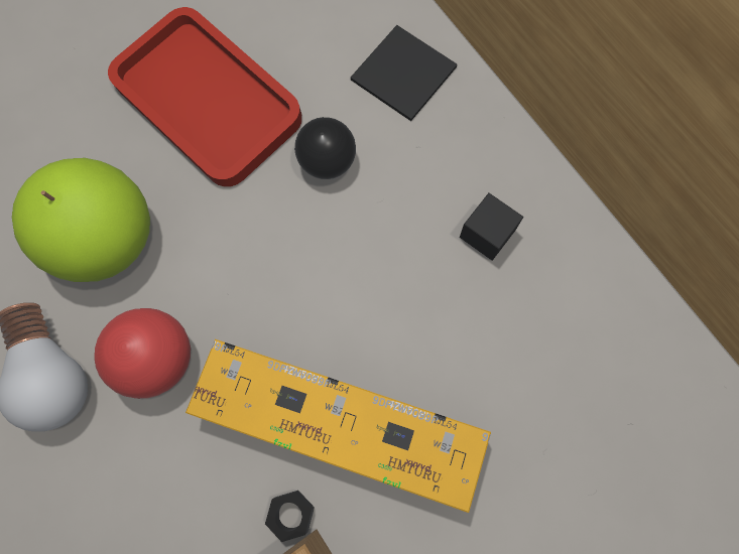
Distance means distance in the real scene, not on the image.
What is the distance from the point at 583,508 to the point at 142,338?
0.951 ft

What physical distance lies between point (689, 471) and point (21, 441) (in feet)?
1.418

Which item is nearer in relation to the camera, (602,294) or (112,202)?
(112,202)

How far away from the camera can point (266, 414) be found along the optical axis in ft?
1.191

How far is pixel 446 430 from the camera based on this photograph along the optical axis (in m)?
0.357

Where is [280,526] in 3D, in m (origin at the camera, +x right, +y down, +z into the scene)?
(-0.055, 0.154, 0.371)

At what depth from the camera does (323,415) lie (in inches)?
14.24

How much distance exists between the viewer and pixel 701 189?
78.4 cm

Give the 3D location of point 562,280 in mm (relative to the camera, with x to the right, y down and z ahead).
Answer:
(133, 3, 412)

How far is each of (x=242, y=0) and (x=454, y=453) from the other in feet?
1.247

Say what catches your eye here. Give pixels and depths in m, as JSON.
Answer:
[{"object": "tile", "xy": [403, 73], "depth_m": 0.452}, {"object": "box", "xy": [341, 424], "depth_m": 0.360}, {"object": "ball", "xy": [325, 148], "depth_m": 0.399}]

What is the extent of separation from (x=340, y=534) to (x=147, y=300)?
20.3cm

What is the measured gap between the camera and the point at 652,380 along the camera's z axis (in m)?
0.392

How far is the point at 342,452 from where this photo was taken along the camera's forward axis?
14.00 inches

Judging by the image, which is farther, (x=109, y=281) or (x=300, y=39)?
(x=300, y=39)

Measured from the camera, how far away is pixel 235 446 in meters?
0.392

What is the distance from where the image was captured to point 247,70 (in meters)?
0.453

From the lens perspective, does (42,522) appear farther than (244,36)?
No
